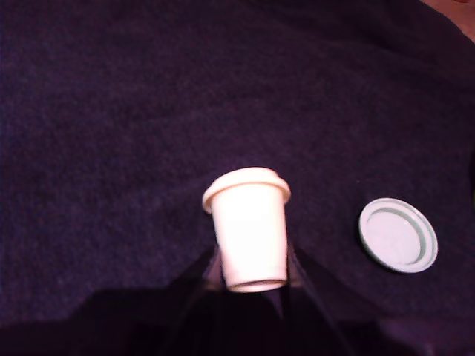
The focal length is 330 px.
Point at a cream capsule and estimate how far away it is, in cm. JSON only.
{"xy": [249, 231], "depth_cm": 11.6}
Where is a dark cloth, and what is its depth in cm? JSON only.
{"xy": [111, 112], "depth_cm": 17.9}
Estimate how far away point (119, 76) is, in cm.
19.8
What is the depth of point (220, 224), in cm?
12.4
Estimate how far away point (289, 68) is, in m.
0.232
